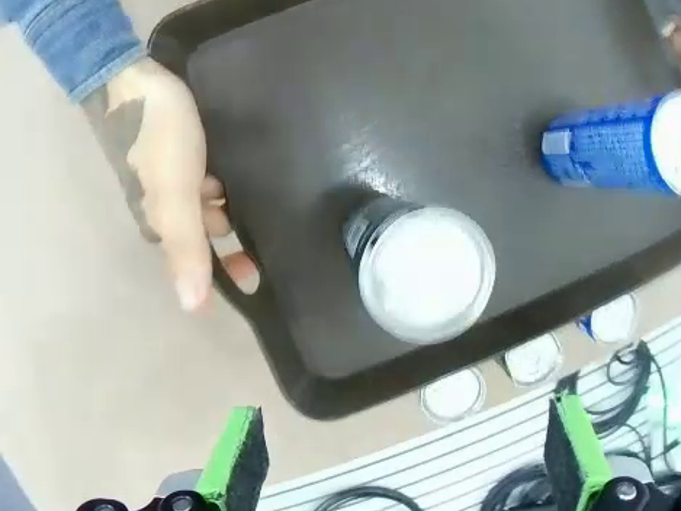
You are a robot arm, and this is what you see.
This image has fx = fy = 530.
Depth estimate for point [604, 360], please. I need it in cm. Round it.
72 cm
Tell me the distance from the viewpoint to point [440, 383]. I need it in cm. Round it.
40 cm
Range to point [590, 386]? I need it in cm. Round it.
73 cm
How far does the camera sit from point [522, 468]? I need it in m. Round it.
0.76 m
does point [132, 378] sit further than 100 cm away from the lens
No
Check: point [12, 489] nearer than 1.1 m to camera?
No
